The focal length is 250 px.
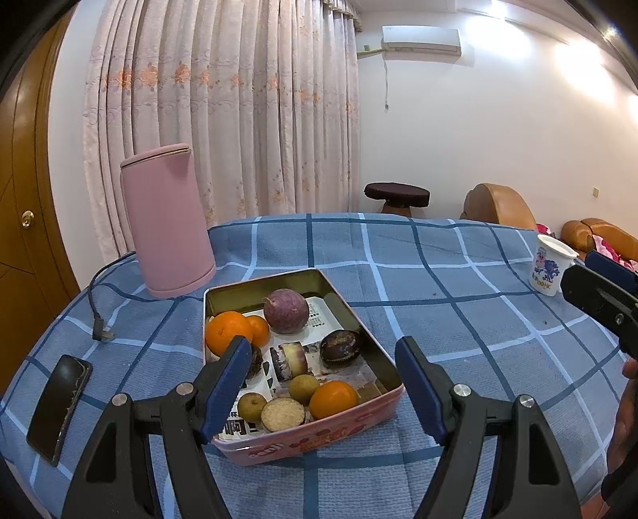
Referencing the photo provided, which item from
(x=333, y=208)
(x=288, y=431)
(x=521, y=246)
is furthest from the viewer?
(x=333, y=208)

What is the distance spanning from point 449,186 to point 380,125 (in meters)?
0.977

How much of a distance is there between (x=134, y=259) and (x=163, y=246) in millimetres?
193

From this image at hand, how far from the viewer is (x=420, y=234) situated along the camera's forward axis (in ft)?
1.506

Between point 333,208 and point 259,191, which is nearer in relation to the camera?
point 259,191

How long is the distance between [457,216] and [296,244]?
8.089 feet

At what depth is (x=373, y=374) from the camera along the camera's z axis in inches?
8.82

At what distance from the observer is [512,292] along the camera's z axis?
33.8 cm

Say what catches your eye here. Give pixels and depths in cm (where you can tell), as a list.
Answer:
- pink kettle (168, 220): 29.8 cm
- purple round fruit (286, 310): 25.2 cm
- pink tin (319, 439): 15.1 cm
- black phone (58, 407)

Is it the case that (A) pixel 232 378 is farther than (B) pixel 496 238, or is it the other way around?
(B) pixel 496 238

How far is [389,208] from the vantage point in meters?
2.139

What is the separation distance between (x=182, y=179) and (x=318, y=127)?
1778 millimetres

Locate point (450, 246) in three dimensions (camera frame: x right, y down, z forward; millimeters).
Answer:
(263, -58, 449)

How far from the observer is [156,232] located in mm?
295

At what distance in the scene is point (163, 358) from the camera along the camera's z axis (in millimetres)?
230

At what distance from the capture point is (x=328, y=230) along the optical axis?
18.04 inches

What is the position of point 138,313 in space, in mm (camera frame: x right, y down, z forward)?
(-278, 58, 294)

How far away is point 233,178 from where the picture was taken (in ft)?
3.792
